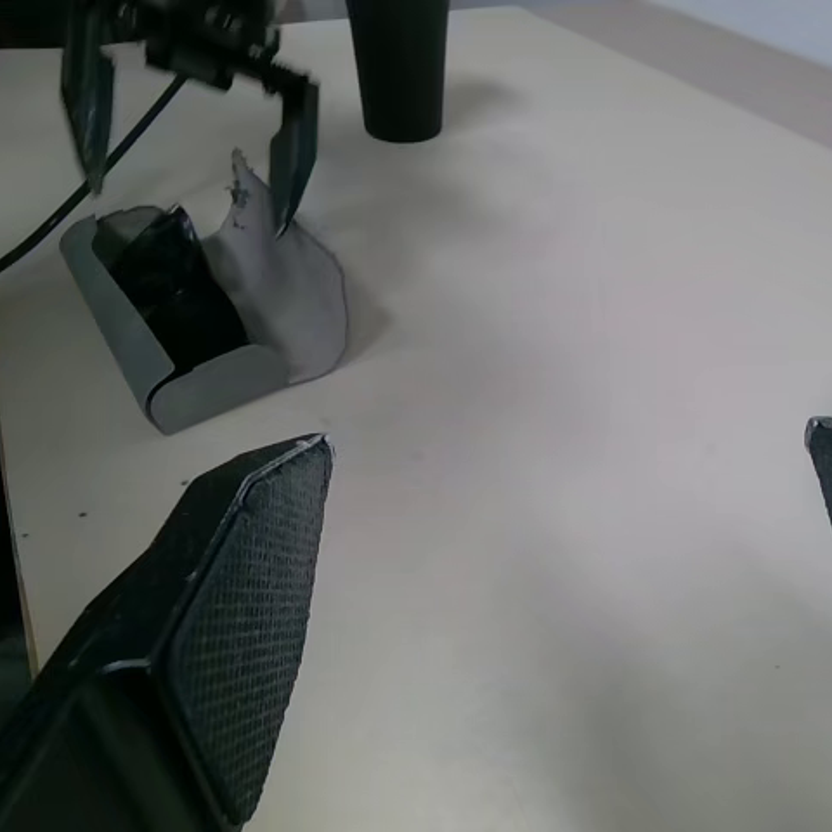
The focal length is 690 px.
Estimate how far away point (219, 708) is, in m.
0.063
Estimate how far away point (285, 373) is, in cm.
32.0
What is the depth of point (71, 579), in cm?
24.2
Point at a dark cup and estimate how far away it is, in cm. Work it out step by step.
Position in the image: (406, 68)
Edges: (357, 71), (444, 71)
Size in pixels = 444 - 357 = 87 px
Physical size ≈ 6.4 cm
Distance from the camera = focal length × physical size / size in pixels = 690 × 6.4 / 87 = 50.8 cm
